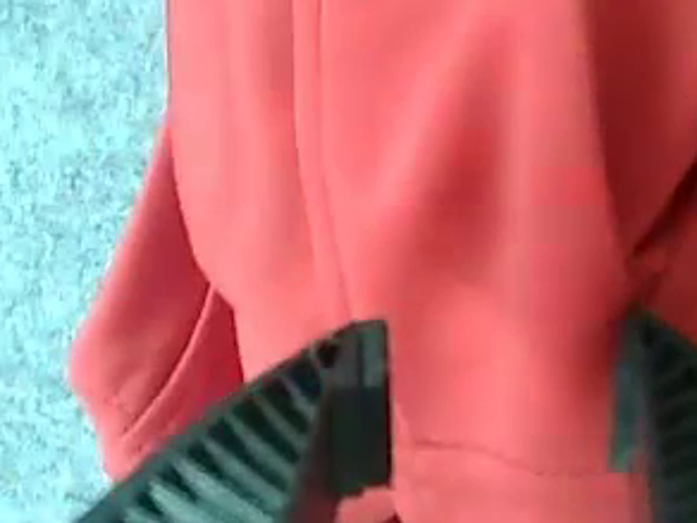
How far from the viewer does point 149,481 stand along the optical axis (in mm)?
103

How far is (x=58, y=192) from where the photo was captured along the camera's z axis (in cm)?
25.2

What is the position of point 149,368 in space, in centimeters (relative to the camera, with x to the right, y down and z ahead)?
(-3.2, 1.7, 18.1)

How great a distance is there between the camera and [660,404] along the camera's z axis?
10.9 cm

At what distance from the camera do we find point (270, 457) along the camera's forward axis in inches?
4.19

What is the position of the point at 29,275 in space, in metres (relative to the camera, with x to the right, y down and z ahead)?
(-0.074, 0.003, 0.261)

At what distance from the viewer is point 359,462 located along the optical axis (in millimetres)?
122

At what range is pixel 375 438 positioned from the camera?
0.122 metres

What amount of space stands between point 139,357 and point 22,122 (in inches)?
3.79

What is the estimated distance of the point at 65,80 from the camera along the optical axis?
0.245 meters

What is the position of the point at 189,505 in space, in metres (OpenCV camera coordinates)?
(-0.014, 0.022, 0.101)

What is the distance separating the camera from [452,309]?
0.130 m

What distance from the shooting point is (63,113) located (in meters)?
0.247
